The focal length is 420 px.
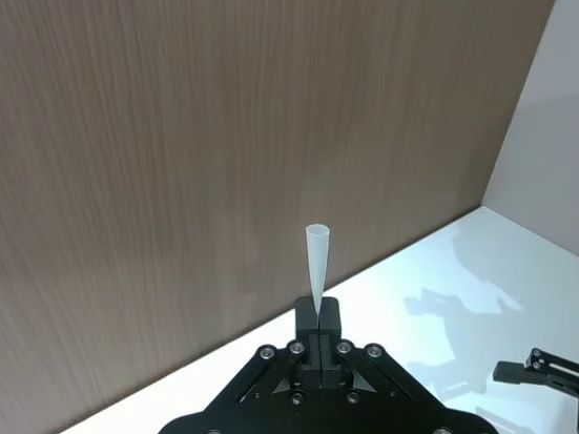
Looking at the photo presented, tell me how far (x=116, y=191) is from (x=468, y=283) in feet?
1.617

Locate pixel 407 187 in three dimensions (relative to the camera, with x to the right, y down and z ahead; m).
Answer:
(0.161, -0.040, 0.561)

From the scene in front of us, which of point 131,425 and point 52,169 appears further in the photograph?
point 131,425

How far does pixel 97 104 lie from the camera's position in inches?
10.50

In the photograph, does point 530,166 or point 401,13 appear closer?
point 401,13

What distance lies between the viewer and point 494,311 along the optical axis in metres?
0.547

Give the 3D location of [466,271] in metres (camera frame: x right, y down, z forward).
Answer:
(0.264, 0.082, 0.609)

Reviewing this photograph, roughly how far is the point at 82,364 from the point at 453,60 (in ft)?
1.642

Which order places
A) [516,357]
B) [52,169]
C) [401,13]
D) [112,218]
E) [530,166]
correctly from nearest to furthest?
[52,169] < [112,218] < [401,13] < [516,357] < [530,166]

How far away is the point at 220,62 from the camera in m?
0.303

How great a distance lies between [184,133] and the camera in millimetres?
316

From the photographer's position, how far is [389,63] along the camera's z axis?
1.352ft

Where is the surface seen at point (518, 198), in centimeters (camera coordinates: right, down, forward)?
(38.5, -3.2, 68.1)

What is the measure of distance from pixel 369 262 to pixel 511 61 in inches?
13.41

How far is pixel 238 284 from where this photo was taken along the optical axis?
1.475 ft

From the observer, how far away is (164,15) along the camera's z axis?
0.862 ft

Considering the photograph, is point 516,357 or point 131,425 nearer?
point 131,425

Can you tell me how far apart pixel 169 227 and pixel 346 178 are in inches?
8.20

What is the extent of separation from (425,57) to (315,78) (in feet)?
0.499

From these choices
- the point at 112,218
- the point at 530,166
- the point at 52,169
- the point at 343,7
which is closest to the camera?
the point at 52,169

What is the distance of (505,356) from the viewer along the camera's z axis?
0.489 metres

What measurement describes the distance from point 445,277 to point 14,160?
1.763 feet

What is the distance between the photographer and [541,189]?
25.27 inches
